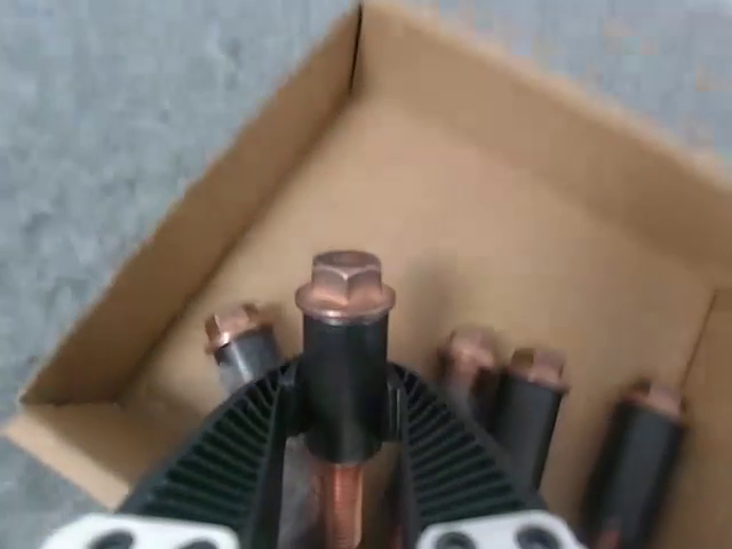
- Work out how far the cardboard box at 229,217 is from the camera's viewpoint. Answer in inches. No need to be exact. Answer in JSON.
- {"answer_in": 6}
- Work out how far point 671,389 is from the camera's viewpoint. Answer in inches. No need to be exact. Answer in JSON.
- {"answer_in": 6}
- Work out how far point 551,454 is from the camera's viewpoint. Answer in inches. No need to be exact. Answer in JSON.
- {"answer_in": 6}
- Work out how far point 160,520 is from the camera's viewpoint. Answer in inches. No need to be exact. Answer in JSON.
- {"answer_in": 3}
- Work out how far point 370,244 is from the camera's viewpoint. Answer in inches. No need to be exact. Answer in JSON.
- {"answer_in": 7}
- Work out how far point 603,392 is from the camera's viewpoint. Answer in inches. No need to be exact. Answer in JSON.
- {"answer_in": 7}
